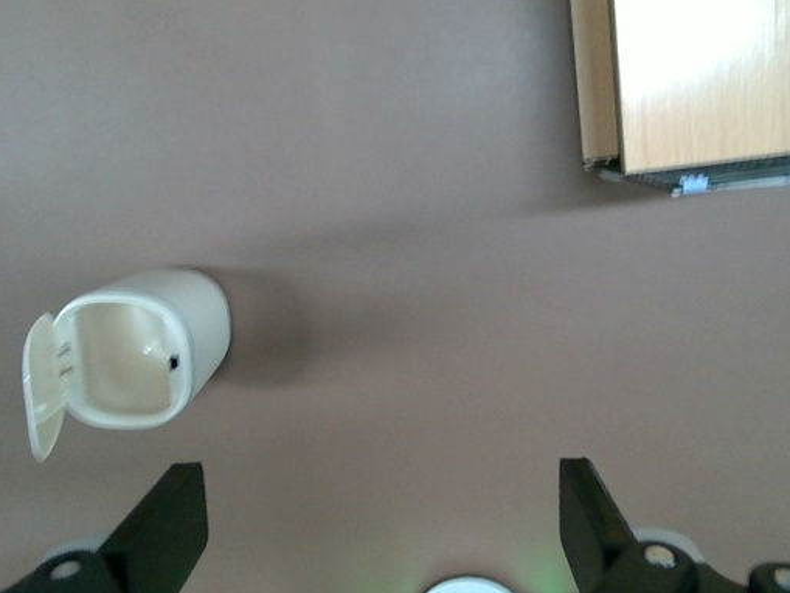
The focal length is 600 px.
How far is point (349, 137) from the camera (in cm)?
64.7
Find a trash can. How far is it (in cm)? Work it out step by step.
Location: (128, 354)
Edges: (103, 288), (145, 427)
Size in pixels = √((145 - 103)² + (427 - 288)²) = 145 px
Real size ≈ 14.2 cm
Depth = focal length × real size / size in pixels = 600 × 14.2 / 145 = 58.8 cm
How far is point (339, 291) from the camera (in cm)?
68.2
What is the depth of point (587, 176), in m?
0.641
